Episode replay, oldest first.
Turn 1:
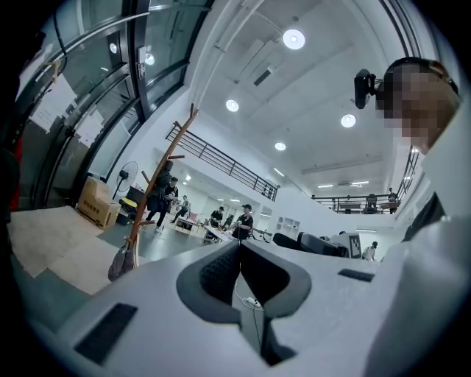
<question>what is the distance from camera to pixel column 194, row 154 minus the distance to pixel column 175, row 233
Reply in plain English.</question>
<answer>The distance from the camera to pixel column 194, row 154 exceeds that to pixel column 175, row 233 by 0.85 m.</answer>
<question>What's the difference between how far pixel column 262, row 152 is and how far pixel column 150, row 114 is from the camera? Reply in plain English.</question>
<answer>Seen from the camera, pixel column 262, row 152 lies further off than pixel column 150, row 114 by about 4.20 m.</answer>
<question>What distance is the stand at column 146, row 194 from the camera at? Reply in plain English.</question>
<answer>The z-distance from the camera to the stand at column 146, row 194 is 0.46 m.</answer>
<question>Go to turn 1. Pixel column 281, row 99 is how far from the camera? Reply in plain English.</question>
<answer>The depth of pixel column 281, row 99 is 3.52 m.</answer>
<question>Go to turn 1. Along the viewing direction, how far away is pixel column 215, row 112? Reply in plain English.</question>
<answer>Looking through the camera, pixel column 215, row 112 is about 4.67 m away.</answer>
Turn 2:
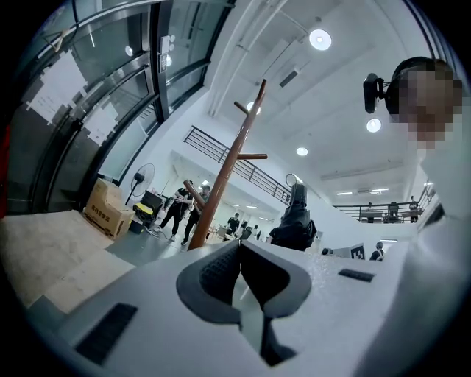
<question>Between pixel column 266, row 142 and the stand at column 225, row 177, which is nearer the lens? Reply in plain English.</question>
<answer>Between pixel column 266, row 142 and the stand at column 225, row 177, the nearer to the camera turns out to be the stand at column 225, row 177.</answer>
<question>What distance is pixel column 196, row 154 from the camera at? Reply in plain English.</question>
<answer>Pixel column 196, row 154 appears at a camera distance of 3.73 m.</answer>
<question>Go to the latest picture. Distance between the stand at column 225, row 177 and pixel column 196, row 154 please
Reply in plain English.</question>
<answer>Straight-line distance, the stand at column 225, row 177 to pixel column 196, row 154: 3.87 m.</answer>
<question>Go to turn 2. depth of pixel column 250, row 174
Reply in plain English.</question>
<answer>The estimated depth of pixel column 250, row 174 from the camera is 4.68 m.</answer>
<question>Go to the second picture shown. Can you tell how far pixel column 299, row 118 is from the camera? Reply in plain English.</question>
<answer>The depth of pixel column 299, row 118 is 3.80 m.</answer>
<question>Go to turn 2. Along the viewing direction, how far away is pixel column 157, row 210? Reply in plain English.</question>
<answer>Pixel column 157, row 210 is at a depth of 2.34 m.</answer>
